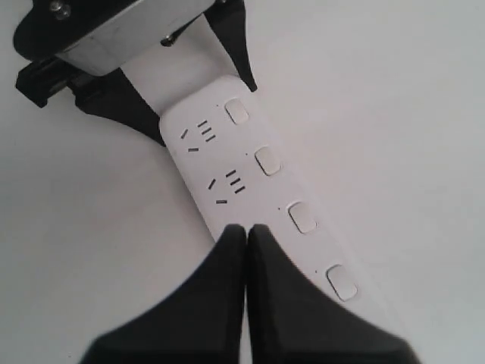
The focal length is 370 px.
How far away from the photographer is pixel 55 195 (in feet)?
0.960

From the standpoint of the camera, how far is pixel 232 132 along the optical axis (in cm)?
25.0

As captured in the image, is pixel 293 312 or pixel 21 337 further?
pixel 21 337

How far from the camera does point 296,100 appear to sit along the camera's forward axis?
0.934ft

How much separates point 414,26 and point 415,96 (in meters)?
0.058

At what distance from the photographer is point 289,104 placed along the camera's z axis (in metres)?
0.284

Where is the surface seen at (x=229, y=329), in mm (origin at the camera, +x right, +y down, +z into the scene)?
(-2, 26, 60)

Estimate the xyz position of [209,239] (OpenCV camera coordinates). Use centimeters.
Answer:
(-2.3, 5.2, 26.3)

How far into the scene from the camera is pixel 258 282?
3.29 inches

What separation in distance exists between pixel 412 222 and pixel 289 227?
8.6 centimetres

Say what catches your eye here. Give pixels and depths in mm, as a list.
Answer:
- strip (227, 152): 246 mm

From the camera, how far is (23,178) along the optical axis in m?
0.301

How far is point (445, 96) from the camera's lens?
267mm

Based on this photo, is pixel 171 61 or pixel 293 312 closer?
pixel 293 312

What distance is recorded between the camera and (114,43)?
0.155m

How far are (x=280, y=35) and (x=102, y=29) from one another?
0.187 m

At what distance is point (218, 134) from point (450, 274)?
6.71 inches

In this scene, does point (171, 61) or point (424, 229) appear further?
point (171, 61)
